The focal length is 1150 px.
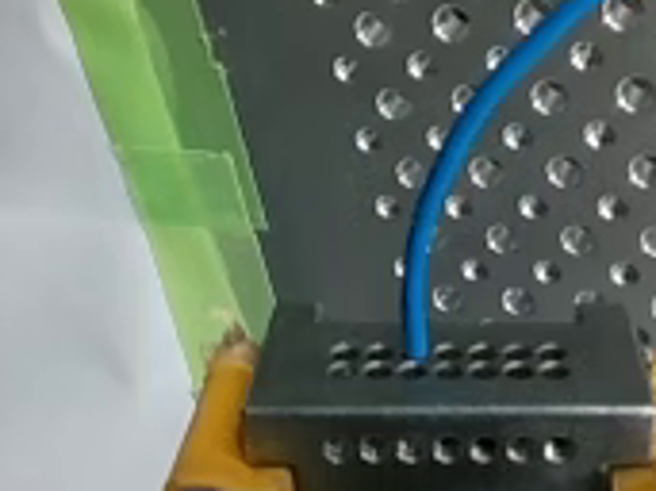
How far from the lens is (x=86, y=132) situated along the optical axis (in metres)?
0.34

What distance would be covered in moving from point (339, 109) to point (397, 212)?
0.108ft

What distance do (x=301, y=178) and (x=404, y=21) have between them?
6.0 centimetres

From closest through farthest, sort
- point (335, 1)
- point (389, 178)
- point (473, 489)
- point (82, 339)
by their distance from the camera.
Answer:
point (473, 489) → point (335, 1) → point (389, 178) → point (82, 339)

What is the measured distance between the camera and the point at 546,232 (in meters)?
0.28

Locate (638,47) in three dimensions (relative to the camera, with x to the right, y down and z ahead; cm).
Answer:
(6.7, -4.3, 24.4)

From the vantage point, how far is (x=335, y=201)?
308 millimetres

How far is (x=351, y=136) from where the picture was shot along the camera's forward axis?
293mm

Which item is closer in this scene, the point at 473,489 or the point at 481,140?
the point at 473,489

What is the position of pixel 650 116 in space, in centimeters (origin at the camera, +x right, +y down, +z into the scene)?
(7.2, -2.9, 25.3)

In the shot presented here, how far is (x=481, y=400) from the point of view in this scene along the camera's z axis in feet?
0.37

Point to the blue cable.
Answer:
(492, 93)

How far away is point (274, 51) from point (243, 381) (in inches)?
6.77

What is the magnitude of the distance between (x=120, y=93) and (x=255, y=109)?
41 mm

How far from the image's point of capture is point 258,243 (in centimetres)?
33.0

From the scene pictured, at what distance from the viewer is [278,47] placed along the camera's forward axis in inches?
11.24

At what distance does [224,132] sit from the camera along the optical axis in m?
0.31
